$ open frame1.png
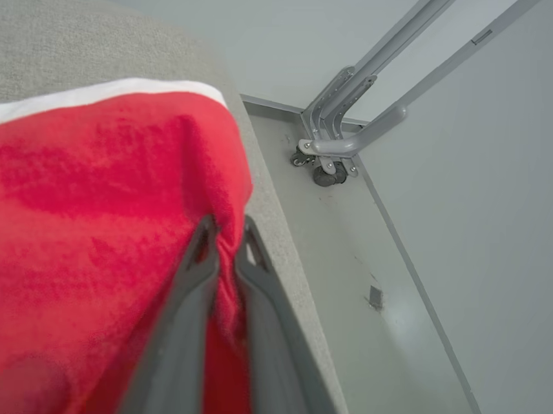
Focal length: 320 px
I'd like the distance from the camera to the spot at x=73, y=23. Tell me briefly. Maybe 8.2 in.
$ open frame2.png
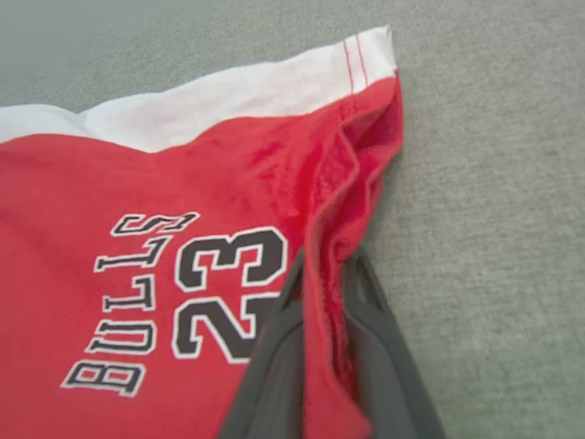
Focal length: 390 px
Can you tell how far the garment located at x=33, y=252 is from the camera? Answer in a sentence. It's 5.5 in away.
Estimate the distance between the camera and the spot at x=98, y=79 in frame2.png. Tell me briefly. Somewhere near 9.3 in.
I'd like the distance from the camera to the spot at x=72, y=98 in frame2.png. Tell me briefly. Roughly 9.1 in from the viewpoint.
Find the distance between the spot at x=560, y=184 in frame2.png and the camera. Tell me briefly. Somewhere near 4.0 in.
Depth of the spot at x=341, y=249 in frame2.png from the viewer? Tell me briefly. Maybe 3.7 in.
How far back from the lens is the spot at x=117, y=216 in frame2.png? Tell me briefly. About 5.3 in.
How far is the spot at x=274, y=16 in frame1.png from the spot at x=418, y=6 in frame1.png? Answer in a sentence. It comes to 12.6 in.
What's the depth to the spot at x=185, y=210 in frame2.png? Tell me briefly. Approximately 5.0 in.
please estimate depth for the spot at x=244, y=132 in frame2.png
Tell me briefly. Roughly 5.5 in from the viewpoint.
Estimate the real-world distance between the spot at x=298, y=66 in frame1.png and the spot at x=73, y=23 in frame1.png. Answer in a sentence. I'd say 24.4 in.
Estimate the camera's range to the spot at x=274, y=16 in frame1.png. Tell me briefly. 24.2 in, roughly.
